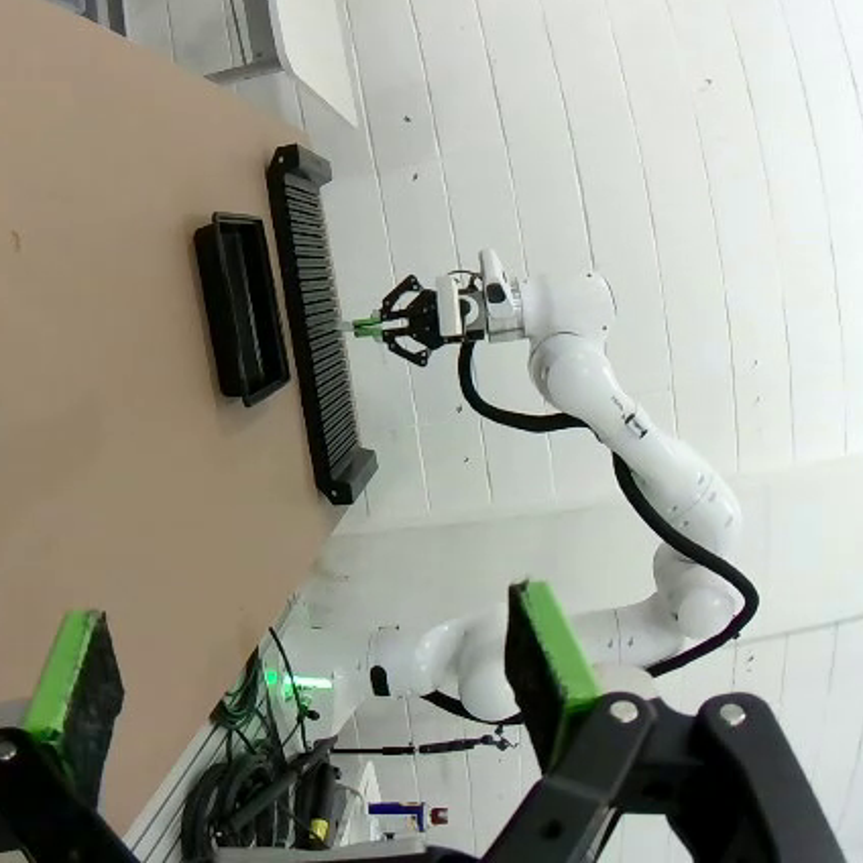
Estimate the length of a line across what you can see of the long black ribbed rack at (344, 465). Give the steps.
Actual size ≈ 47.3 cm
Edge pixels: (293, 144), (349, 502)
Apparent size = √((349 - 293)² + (502 - 144)²) = 362 px
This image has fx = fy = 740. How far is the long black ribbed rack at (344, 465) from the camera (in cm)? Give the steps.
Distance from the camera = focal length × actual size / apparent size = 740 × 47.3 / 362 = 96.7 cm
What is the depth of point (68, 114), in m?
0.490
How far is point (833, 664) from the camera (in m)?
1.919
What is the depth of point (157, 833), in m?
0.715
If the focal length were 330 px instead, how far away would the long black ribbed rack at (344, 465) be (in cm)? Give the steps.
Distance from the camera = focal length × actual size / apparent size = 330 × 47.3 / 362 = 43.1 cm
